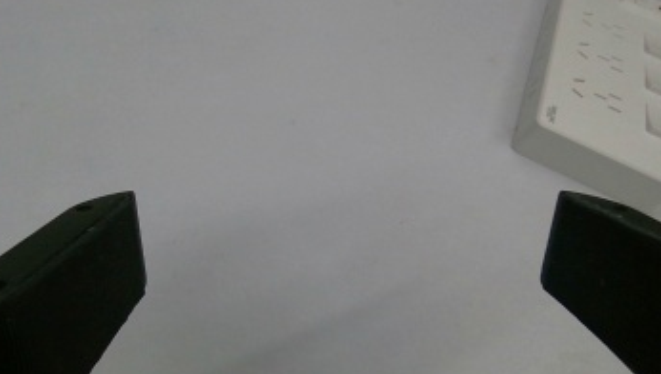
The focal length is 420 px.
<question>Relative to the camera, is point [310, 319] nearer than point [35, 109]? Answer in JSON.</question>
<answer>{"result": true}</answer>
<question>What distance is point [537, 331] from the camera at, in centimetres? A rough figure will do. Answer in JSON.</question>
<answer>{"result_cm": 19}</answer>
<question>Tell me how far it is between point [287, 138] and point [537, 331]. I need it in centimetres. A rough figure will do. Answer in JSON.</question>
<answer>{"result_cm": 15}</answer>
